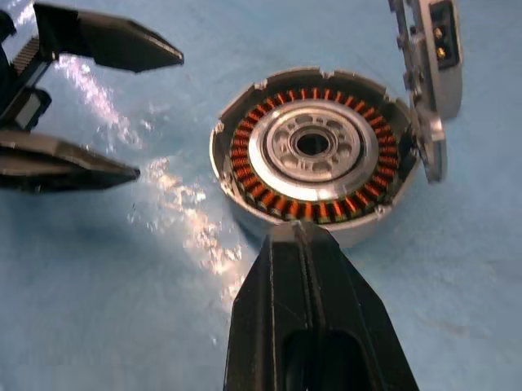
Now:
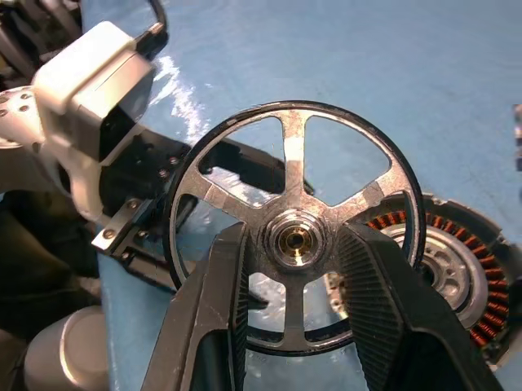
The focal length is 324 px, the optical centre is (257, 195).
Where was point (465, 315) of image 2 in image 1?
[359, 172]
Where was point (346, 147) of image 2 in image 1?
[233, 51]
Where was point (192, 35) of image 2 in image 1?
out of view
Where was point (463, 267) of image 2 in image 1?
[354, 130]
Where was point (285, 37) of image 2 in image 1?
out of view
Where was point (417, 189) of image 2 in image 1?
moved
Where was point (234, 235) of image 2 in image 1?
on the gripper
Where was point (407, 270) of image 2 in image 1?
on the gripper
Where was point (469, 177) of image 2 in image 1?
[357, 62]
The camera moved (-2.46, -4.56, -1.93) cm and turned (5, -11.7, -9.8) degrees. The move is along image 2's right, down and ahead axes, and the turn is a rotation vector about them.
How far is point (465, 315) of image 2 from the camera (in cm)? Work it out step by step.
Same point in image 1: (359, 172)
Lens distortion: small
With the camera's turn undone = (359, 172) rotated by (-5, 11.7, 9.8) degrees = (438, 225)
Disparity in y = 225 - 315 = -90 px
Pixels from centre = 225 - 195 = 30 px
Depth = (focal length * move down - pixels from centre * move ahead) / disparity = (324 * (-4.56) - 30 * (-1.93)) / (-90) = (-1477.44 - (-57.9)) / (-90) = -1419.54 / (-90) = 15.8 cm
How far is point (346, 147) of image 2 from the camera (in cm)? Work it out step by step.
Same point in image 1: (233, 51)
Lens distortion: small
With the camera's turn undone = (233, 51) rotated by (-5, 11.7, 9.8) degrees = (321, 86)
Disparity in y = 86 - 147 = -61 px
Pixels from centre = 86 - 195 = -109 px
Depth = (focal length * move down - pixels from centre * move ahead) / disparity = (324 * (-4.56) - (-109) * (-1.93)) / (-61) = (-1477.44 - 210.37) / (-61) = -1687.81 / (-61) = 27.7 cm
